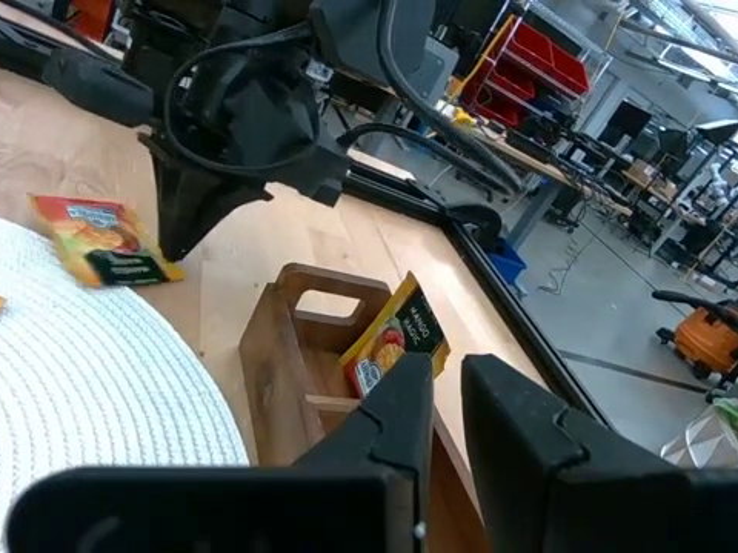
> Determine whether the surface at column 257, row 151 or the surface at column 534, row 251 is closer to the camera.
The surface at column 257, row 151.
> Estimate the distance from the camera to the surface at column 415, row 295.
About 10.7 inches.
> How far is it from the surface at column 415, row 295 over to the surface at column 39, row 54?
About 15.5 inches.
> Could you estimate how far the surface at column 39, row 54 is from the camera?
About 17.0 inches.
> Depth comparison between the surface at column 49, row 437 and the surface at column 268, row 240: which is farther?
The surface at column 268, row 240.
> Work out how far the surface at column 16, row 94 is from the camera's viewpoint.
About 16.1 inches.
